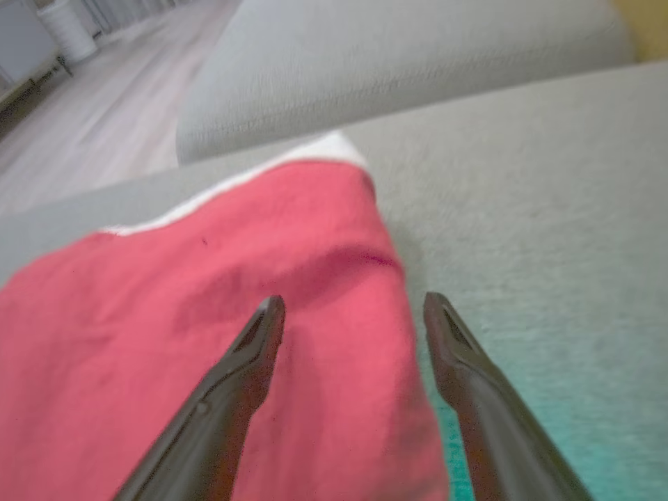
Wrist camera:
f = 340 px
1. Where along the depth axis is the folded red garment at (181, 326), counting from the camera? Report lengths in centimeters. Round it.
11 centimeters.
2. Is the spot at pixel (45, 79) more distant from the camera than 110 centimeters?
Yes.
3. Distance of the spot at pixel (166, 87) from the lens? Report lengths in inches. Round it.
67 inches.
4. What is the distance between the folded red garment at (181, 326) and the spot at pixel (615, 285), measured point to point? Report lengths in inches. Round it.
6 inches.
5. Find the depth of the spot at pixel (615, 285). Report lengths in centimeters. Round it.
11 centimeters.
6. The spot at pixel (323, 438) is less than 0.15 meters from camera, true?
Yes.
